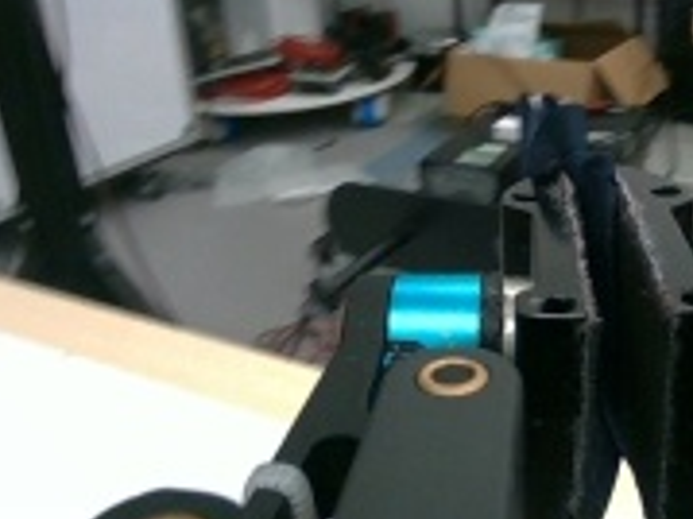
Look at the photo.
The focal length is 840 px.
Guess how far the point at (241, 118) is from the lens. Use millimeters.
2933mm
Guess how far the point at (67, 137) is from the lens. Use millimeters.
1367mm
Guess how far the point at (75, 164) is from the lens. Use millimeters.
1387mm
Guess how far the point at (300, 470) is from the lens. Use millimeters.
70mm
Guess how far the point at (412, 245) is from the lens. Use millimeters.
216mm
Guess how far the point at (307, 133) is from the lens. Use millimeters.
2753mm
